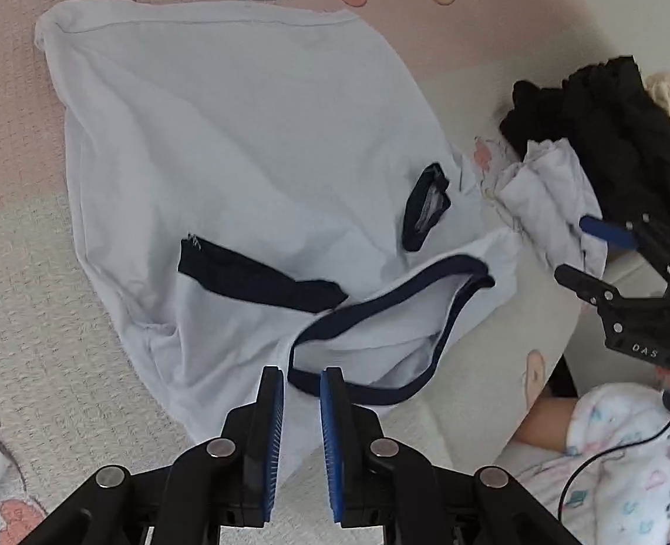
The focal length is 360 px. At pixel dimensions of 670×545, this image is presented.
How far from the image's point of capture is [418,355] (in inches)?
10.01

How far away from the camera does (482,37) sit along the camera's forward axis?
0.555 m

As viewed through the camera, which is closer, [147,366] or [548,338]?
[147,366]

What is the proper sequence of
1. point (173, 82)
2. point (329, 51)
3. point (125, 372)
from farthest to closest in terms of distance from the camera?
point (329, 51) > point (173, 82) > point (125, 372)

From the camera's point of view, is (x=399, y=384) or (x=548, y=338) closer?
(x=399, y=384)

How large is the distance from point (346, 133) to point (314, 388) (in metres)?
0.205

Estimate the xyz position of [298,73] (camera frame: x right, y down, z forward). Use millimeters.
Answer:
(-30, -179, 290)

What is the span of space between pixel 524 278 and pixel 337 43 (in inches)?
12.51

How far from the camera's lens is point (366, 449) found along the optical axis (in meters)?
0.080

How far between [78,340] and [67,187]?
0.098 meters

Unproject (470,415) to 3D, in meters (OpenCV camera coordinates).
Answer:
(0.113, 0.115, 0.265)

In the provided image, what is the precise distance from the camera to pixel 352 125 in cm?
29.5

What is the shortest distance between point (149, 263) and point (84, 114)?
12.4 centimetres

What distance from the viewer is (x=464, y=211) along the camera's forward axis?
13.10 inches

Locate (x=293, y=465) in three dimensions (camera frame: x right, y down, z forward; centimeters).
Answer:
(-2.3, 11.5, 19.3)

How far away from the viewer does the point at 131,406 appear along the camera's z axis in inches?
6.60

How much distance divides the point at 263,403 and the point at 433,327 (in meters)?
0.189

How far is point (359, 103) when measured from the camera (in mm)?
308

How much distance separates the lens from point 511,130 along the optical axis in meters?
0.442

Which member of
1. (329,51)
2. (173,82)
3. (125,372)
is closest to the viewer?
(125,372)

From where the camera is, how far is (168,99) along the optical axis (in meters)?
0.226

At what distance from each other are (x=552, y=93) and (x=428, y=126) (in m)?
0.272

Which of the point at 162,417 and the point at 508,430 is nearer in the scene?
the point at 162,417
